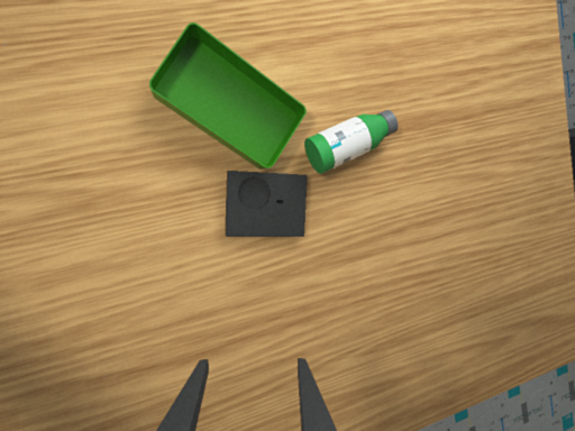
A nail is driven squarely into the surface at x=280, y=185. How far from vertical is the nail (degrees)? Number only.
0
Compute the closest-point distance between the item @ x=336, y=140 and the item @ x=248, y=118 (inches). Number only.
0.7
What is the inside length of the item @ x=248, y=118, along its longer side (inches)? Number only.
5.8
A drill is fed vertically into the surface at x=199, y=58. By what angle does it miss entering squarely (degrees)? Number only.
0
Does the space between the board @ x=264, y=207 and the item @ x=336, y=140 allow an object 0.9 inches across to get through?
no
